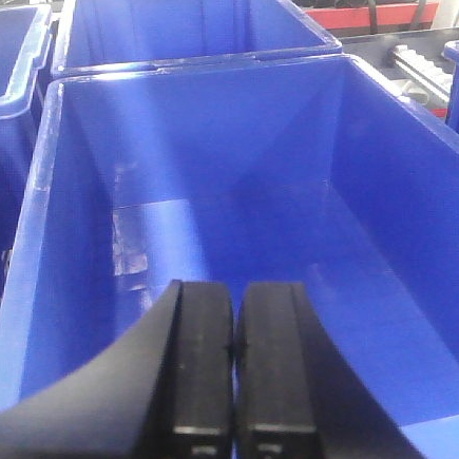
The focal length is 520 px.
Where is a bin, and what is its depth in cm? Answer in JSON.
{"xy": [189, 20], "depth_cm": 102.7}
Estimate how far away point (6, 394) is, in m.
0.239
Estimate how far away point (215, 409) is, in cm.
8.3
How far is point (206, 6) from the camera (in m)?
1.024
